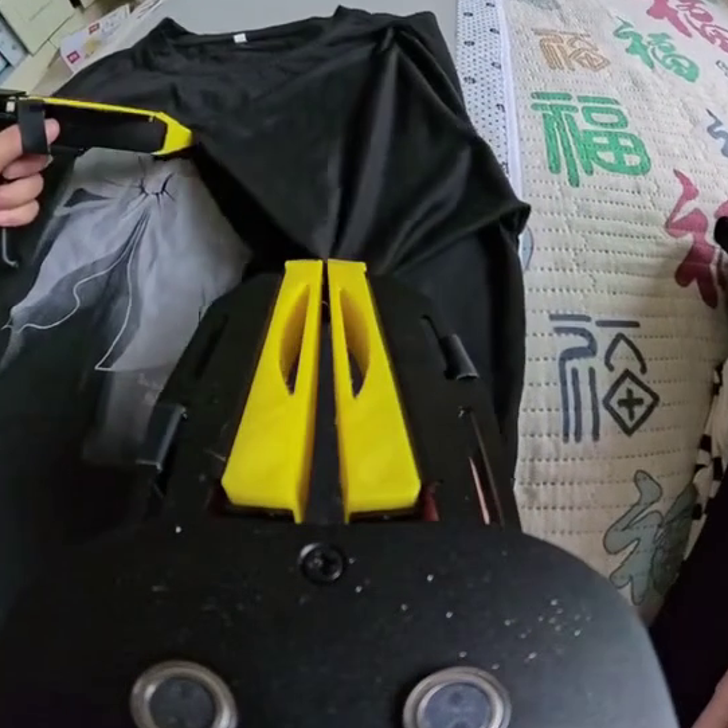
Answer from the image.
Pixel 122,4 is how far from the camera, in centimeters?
123.5 centimeters

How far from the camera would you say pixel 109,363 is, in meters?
0.195 meters

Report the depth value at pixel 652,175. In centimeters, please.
21.6 centimeters

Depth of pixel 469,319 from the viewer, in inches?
7.9 inches

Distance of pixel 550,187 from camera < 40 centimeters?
Yes

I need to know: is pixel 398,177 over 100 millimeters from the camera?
Yes

